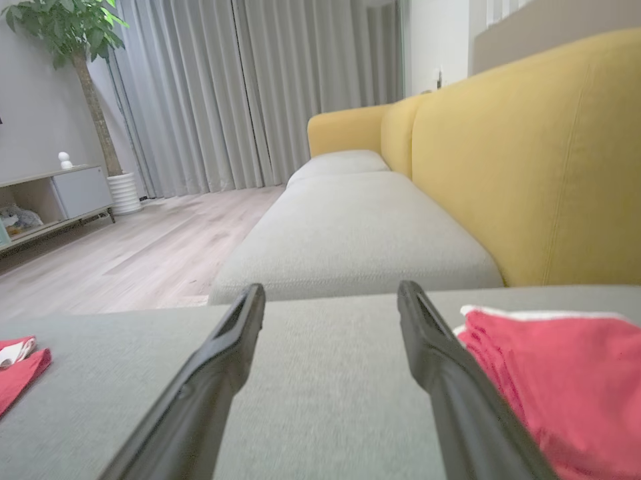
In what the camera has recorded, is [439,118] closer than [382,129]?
Yes

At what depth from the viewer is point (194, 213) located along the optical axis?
9.568ft

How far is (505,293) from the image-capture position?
0.411 m

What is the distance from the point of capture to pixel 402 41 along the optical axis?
324.4cm

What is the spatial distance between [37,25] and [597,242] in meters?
3.768

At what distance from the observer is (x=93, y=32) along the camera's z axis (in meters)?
2.781

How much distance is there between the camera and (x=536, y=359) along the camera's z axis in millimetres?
219

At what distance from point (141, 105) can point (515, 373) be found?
13.924ft

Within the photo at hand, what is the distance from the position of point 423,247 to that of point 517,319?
0.352m

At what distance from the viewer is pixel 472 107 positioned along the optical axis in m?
0.783

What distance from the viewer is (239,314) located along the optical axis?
0.095 m

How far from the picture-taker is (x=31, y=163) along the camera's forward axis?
2524 millimetres

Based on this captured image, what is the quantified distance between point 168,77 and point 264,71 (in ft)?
3.282

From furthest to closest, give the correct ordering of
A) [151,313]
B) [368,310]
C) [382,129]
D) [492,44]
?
[382,129] > [492,44] > [151,313] > [368,310]

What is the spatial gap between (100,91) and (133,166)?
0.763 metres

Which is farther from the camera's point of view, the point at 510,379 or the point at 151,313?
the point at 151,313

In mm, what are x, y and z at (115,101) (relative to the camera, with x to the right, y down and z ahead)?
(-2160, -1459, 3607)

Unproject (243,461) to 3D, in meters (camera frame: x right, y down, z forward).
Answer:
(-0.052, 0.151, 0.212)

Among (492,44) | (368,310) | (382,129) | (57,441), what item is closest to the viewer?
(57,441)

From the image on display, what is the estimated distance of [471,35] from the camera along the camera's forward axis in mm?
1563

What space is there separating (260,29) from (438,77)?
6.802 feet

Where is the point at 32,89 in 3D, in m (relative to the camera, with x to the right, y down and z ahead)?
(-2.230, -1.173, 2.608)
